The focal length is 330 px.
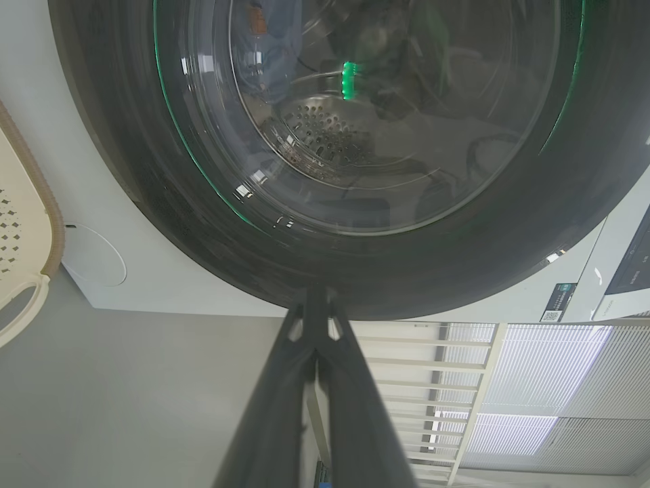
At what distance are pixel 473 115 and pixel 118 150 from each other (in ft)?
0.994

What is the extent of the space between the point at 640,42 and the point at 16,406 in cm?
69.8

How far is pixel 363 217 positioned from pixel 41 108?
32.7 centimetres

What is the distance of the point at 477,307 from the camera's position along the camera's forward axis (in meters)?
0.402

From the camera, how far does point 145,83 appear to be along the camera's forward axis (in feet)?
0.822

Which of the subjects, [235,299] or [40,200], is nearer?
[40,200]

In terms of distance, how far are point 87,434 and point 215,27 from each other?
58.9cm

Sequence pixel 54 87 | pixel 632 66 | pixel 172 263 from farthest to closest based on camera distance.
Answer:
pixel 172 263 > pixel 54 87 > pixel 632 66

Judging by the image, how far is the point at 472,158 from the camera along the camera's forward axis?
0.293 metres

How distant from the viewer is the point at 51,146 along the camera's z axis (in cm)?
33.1

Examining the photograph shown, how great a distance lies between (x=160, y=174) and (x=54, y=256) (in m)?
0.135

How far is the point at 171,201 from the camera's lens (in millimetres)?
302

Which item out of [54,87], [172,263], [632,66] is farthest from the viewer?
[172,263]

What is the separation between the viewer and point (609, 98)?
225 mm

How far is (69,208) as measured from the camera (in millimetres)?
380

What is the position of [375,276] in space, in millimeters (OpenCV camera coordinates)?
(51, 32, 334)

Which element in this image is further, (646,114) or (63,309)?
(63,309)

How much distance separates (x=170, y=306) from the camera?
45.8cm

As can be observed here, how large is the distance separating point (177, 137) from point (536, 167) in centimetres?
29.8

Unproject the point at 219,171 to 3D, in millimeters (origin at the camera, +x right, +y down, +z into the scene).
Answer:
(-97, -67, 304)

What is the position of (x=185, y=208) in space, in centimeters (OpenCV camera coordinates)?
(-12.9, -3.3, 30.7)

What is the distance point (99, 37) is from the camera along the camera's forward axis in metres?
0.227

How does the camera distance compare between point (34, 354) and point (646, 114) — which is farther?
point (34, 354)
